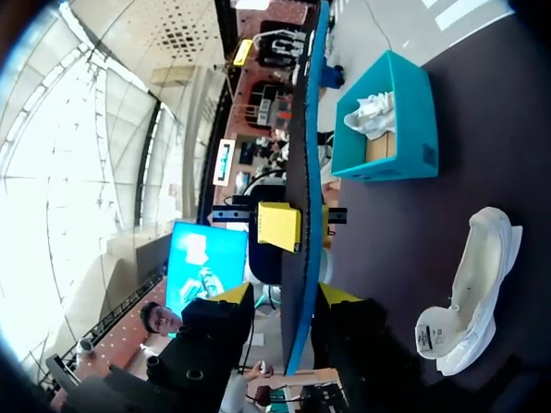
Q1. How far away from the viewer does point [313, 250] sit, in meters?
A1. Roughly 0.071 meters

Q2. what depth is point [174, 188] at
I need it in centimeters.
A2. Roughly 592.0 centimeters

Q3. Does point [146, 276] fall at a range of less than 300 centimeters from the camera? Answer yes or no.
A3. No

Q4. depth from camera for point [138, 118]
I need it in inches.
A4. Roughly 166.7 inches

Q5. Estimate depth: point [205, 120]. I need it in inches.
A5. Roughly 247.6 inches

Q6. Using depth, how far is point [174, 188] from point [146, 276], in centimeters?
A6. Roughly 304.4 centimeters

